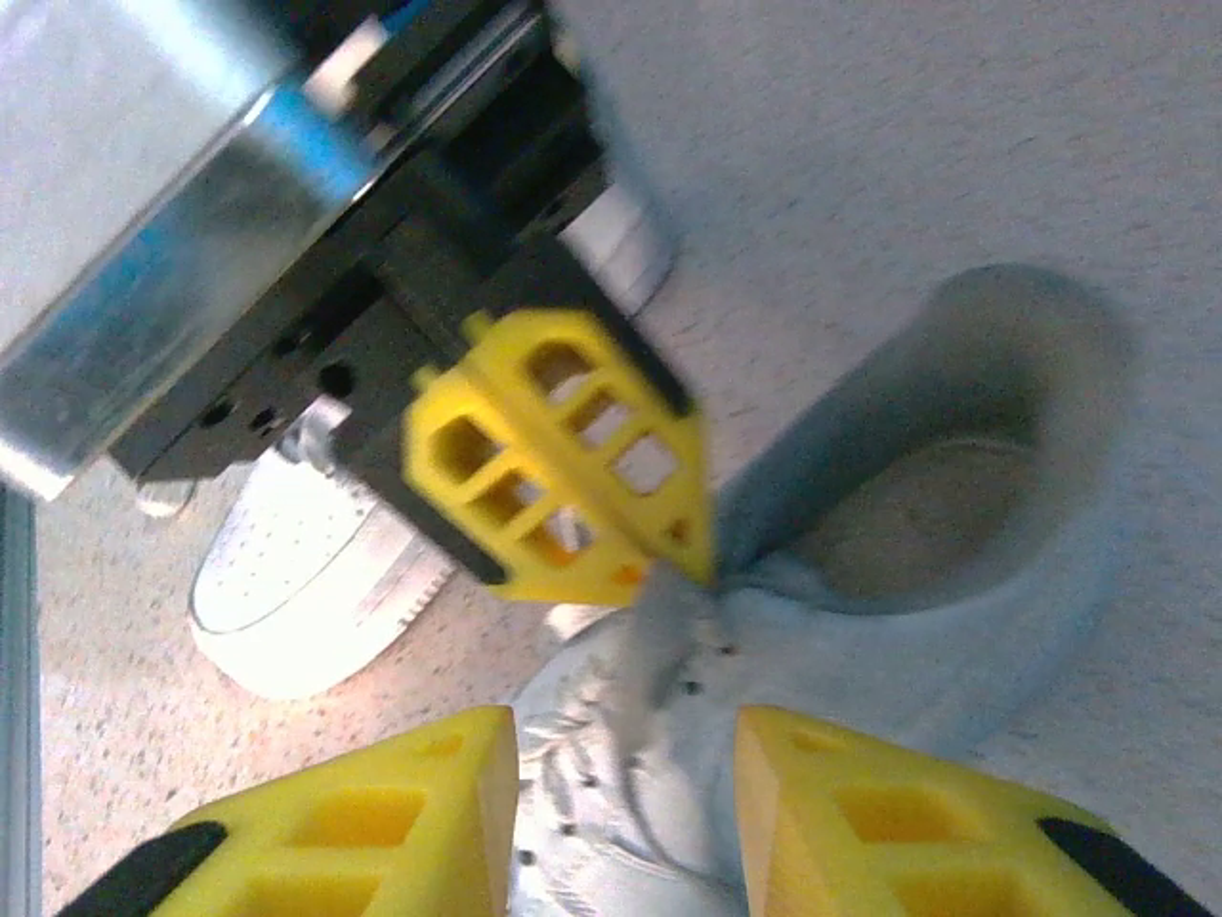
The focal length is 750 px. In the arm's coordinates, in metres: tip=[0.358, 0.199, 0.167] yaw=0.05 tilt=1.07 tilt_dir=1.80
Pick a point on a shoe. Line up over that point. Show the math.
Shoe: at (919, 543)
Spot straight below the gripper: (785, 864)
Error right in the picture ≈ 0.055 m
Error up in the picture ≈ 0.084 m
Picture right, in the arm's axes = (cos(yaw), sin(yaw)) = (cos(0.05), sin(0.05)) = (0.999, 0.050)
Picture up, in the arm's axes = (-sin(yaw), cos(yaw)) = (-0.050, 0.999)
Move = error right × picture right + error up × picture up = 0.055 × (0.999, 0.050) + 0.084 × (-0.050, 0.999) = (0.051, 0.087) m
Goal = tip + move = (0.358, 0.199) + (0.051, 0.087) = (0.409, 0.286) m
Length of the move = √(0.051² + 0.087²) = 0.101 m
Lined up before the move (within 0.02 m)? 0.101 ≥ 0.02, so no
